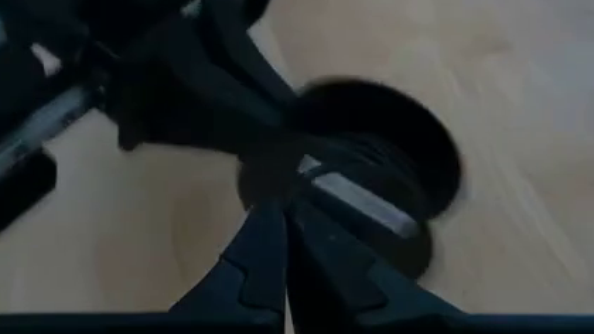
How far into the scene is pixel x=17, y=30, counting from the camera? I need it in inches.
6.7
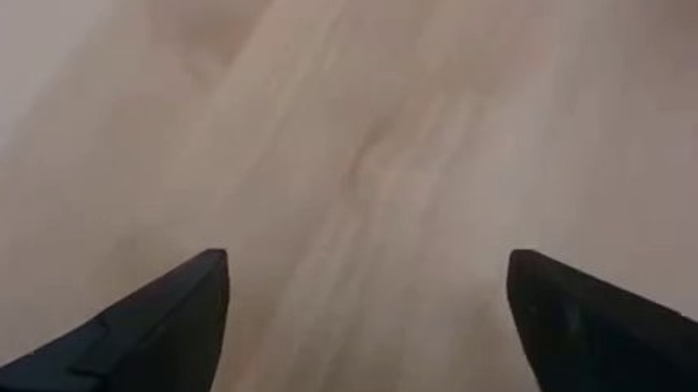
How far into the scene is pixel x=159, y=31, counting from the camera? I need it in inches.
6.0
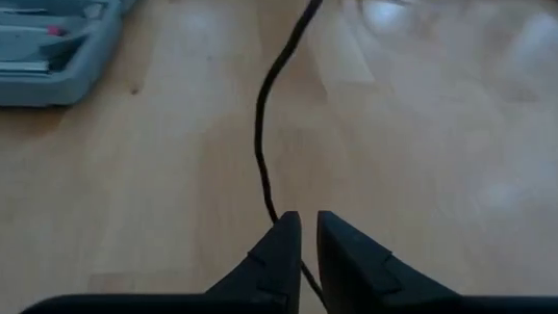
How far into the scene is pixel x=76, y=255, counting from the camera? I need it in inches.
5.8
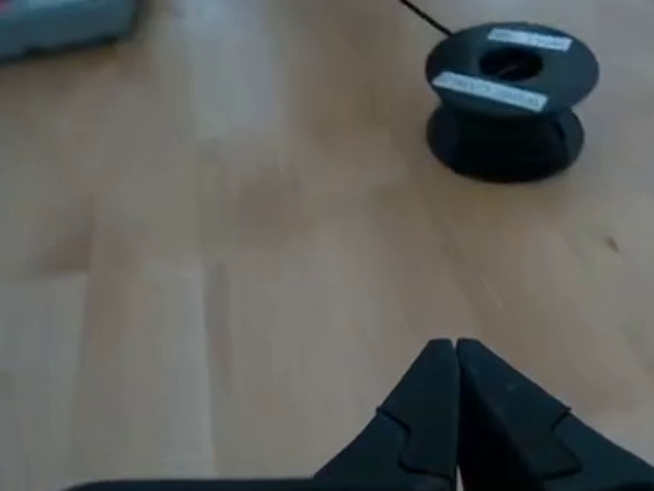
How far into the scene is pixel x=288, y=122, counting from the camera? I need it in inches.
10.8
